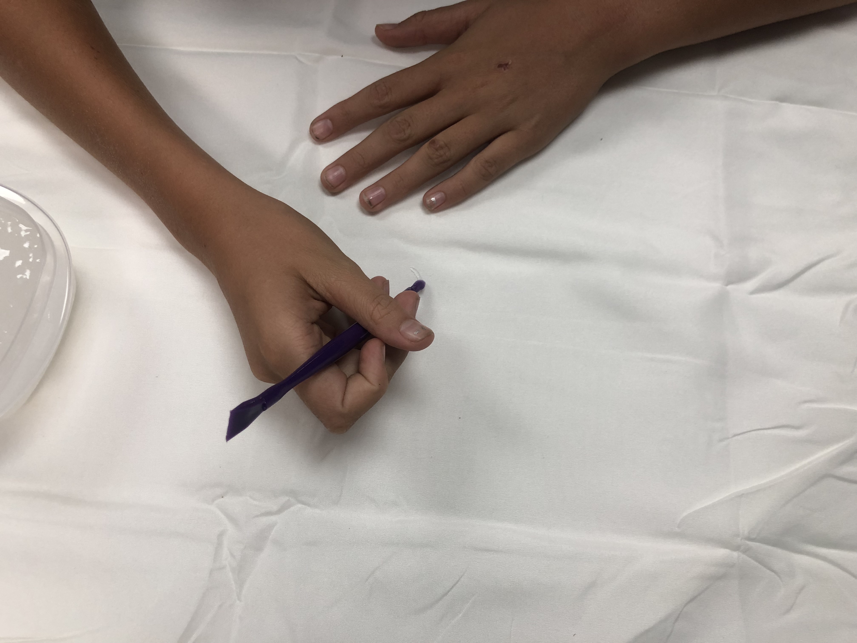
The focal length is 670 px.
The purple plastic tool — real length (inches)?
5.3 inches
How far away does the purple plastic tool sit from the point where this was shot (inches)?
14.4 inches
